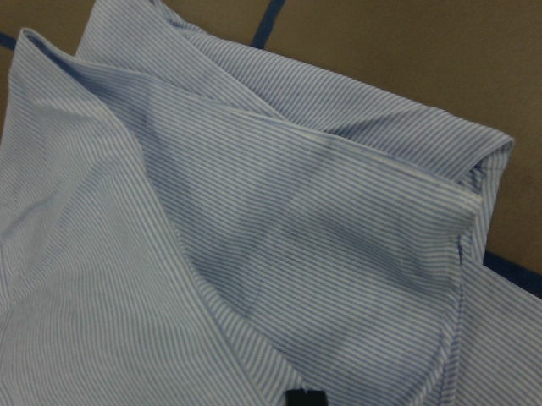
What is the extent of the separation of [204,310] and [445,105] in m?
0.16

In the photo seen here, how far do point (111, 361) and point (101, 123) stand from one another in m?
0.13

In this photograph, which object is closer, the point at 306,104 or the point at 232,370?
the point at 232,370

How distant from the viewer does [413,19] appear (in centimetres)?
21.2

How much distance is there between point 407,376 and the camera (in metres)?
0.18

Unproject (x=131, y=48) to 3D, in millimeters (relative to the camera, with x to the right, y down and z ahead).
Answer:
(-87, -95, 243)

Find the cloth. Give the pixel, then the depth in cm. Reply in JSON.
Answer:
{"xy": [279, 211], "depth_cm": 20.9}

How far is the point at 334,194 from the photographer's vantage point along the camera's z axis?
0.637ft

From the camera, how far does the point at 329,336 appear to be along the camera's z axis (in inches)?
7.81

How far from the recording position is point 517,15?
0.639 feet

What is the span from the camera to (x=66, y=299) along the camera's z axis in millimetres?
221

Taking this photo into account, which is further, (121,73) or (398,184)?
(121,73)

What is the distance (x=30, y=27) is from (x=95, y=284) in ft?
0.75

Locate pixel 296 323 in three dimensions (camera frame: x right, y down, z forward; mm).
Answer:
(13, 63, 203)

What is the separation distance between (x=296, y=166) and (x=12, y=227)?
0.20 m

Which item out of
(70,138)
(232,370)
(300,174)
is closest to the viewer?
(232,370)

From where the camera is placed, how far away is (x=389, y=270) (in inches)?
7.64

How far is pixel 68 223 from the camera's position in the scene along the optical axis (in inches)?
9.10
